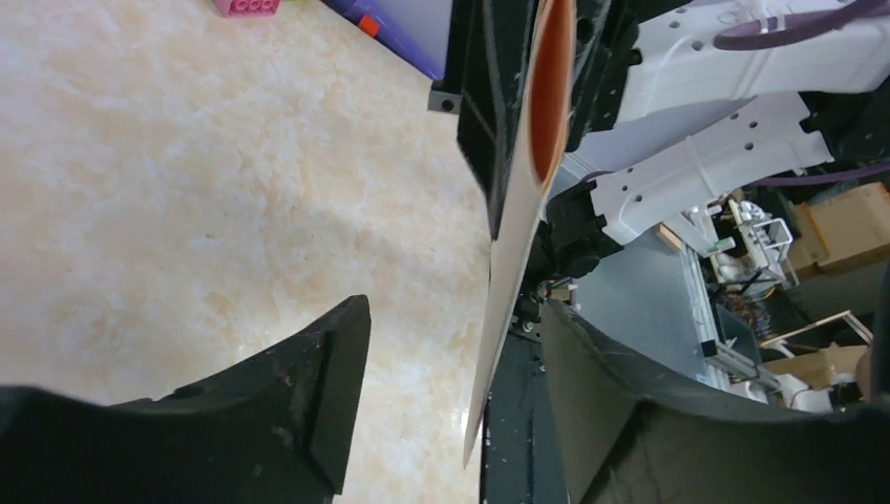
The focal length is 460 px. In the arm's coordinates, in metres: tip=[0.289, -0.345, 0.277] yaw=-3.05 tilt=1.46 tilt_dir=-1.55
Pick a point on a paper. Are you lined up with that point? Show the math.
Paper: at (542, 133)
Where the gripper would land if lowered vertically: (250, 436)
Offset right in the picture ≈ -0.025 m, ignoring height (the point only appears right of the landing spot because of the viewpoint)
Offset up in the picture ≈ 0.005 m
Picture right, in the arm's axes = (cos(yaw), sin(yaw)) = (cos(-3.05), sin(-3.05)) = (-0.996, -0.091)
Picture up, in the arm's axes = (-sin(yaw), cos(yaw)) = (0.091, -0.996)
Move = offset right * picture right + offset up * picture up = -0.025 * (-0.996, -0.091) + 0.005 * (0.091, -0.996) = (0.025, -0.003) m
Target = tip + move = (0.289, -0.345) + (0.025, -0.003) = (0.314, -0.348) m
Length of the move = sqrt(0.025^2 + (-0.003)^2) = 0.025 m
Lined up (within 0.02 m)? 0.025 >= 0.02, so no
